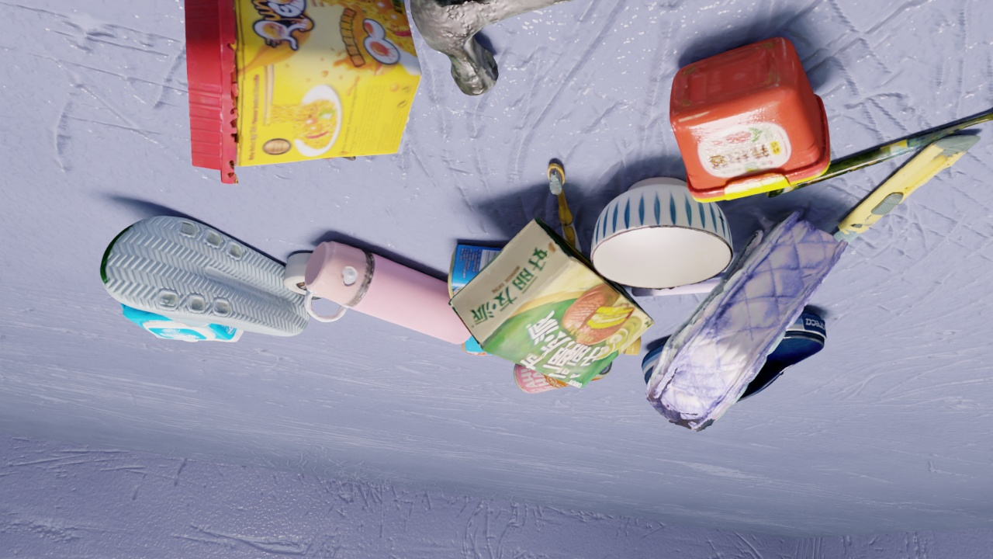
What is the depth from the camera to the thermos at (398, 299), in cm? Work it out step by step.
Opposite edges: (304, 279), (470, 335)
Actual size across the line of sight ≈ 19.5 cm
Size in the image = √((470 - 304)² + (335 - 279)²) = 175 px
Focal length ≈ 710 px
Distance from the camera = focal length · actual size / size in the image = 710 · 19.5 / 175 = 79.1 cm
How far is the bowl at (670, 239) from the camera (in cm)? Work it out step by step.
Opposite edges: (591, 238), (732, 238)
Actual size across the line of sight ≈ 12.0 cm
Size in the image = 732 - 591 = 141 px
Distance from the camera = focal length · actual size / size in the image = 710 · 12.0 / 141 = 60.4 cm
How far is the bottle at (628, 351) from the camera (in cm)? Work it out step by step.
Opposite edges: (462, 348), (641, 345)
Actual size across the line of sight ≈ 22.1 cm
Size in the image = √((641 - 462)² + (348 - 345)²) = 179 px
Distance from the camera = focal length · actual size / size in the image = 710 · 22.1 / 179 = 87.7 cm
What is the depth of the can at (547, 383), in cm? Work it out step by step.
Opposite edges: (513, 373), (609, 372)
Actual size across the line of sight ≈ 13.5 cm
Size in the image = √((609 - 513)² + (373 - 372)²) = 96 px
Distance from the camera = focal length · actual size / size in the image = 710 · 13.5 / 96 = 99.8 cm
